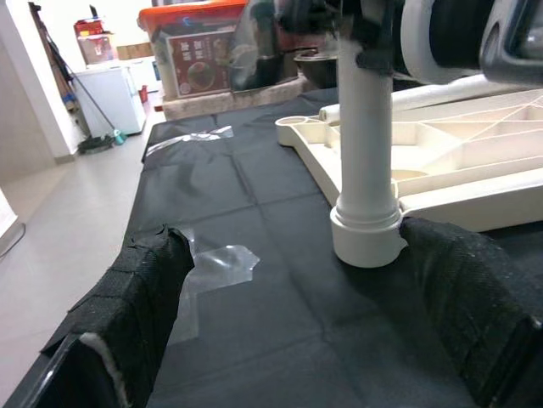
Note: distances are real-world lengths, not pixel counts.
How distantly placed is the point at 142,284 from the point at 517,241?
0.967 feet

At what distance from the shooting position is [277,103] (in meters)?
0.89

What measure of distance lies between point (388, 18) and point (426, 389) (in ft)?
0.61

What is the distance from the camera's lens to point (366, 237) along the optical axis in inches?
10.00

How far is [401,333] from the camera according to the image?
21.1cm

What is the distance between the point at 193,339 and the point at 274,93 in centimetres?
107.5

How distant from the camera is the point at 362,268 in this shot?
10.71 inches

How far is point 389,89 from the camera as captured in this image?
8.70 inches

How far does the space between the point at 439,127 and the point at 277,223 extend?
0.25 metres

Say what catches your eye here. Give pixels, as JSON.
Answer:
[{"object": "crumpled clear plastic wrapper", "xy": [218, 263]}]

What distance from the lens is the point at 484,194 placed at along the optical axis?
26.4cm

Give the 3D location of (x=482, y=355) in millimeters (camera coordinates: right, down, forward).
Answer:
(42, 30, 69)

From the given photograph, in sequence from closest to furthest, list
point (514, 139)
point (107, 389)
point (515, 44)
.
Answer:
point (107, 389)
point (515, 44)
point (514, 139)

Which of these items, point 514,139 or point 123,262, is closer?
point 123,262

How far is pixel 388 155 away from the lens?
0.791 feet

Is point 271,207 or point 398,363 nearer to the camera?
point 398,363

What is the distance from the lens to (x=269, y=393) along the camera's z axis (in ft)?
0.61

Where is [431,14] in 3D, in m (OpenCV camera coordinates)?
(0.069, -0.082, 0.149)
